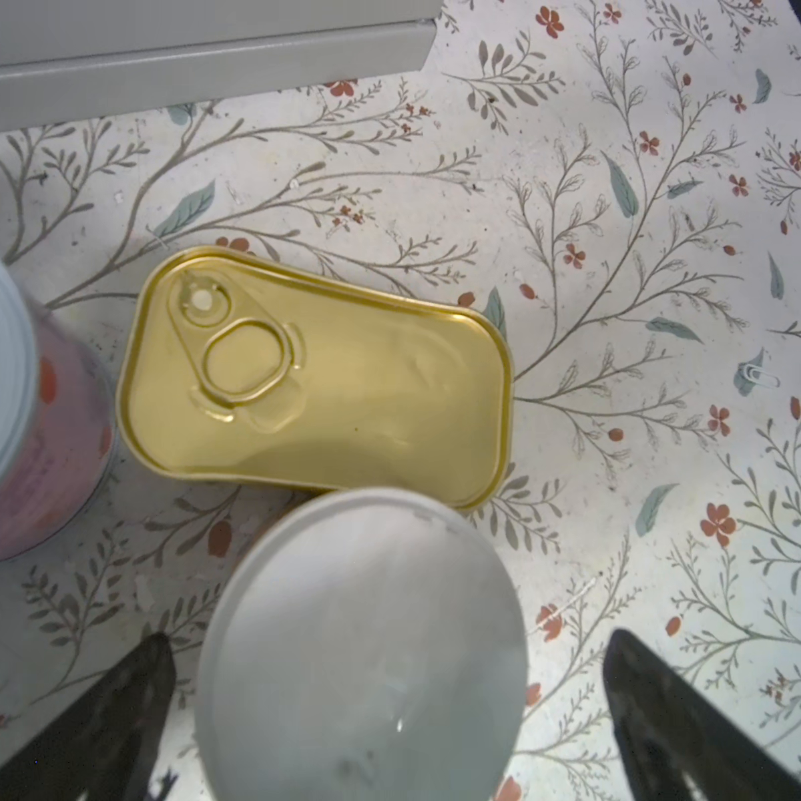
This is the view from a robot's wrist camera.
nearer item, the gold tin at pixel 294,379 vs the round can at pixel 366,657 = round can
the gold tin at pixel 294,379 grasp width (inches) = 2.1
real length of the gold tin at pixel 294,379 (inches) = 4.0
